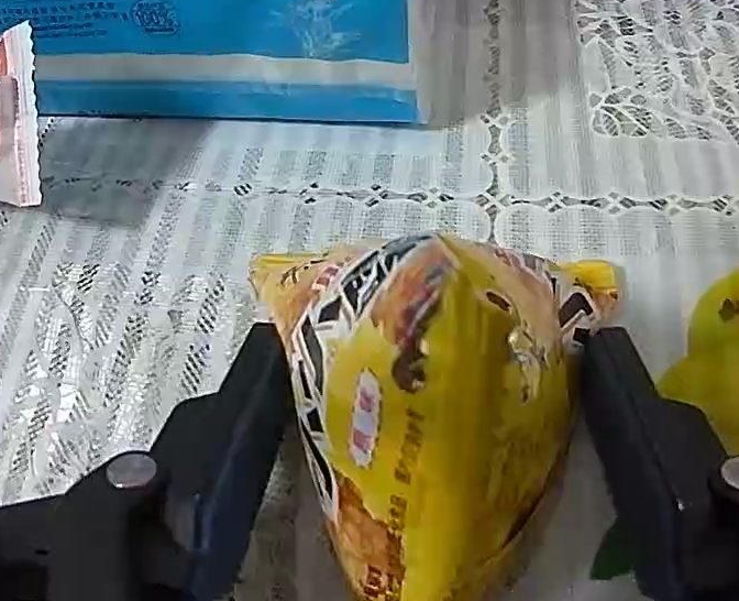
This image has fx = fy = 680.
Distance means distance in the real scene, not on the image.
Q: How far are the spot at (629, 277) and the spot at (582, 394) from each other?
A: Looks like 3.5 cm.
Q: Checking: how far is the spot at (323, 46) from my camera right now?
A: Roughly 13.3 cm from the viewpoint.
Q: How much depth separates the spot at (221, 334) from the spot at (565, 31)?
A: Close to 3.4 cm.
